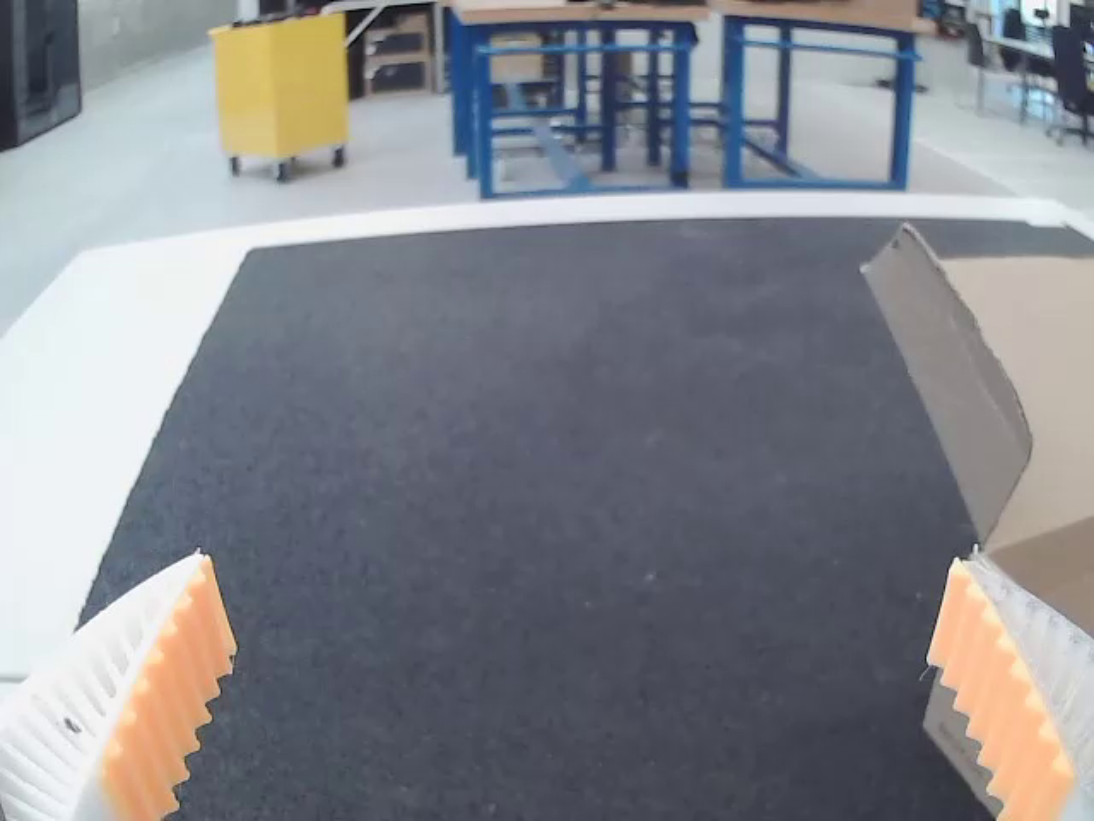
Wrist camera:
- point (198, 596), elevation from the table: 0.195 m
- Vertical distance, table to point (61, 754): 0.198 m
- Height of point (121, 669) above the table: 0.197 m
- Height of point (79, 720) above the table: 0.198 m
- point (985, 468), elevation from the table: 0.124 m
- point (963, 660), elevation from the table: 0.186 m
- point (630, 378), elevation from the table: 0.000 m
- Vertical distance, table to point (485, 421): 0.000 m
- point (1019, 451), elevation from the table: 0.141 m
